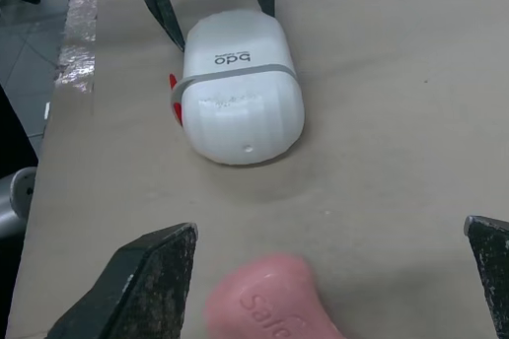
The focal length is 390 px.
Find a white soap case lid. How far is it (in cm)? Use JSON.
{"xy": [237, 97], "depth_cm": 19.4}
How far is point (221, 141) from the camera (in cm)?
20.1
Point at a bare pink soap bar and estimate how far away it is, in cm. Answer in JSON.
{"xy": [267, 318], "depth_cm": 13.9}
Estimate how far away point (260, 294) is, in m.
0.145
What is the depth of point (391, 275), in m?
0.169
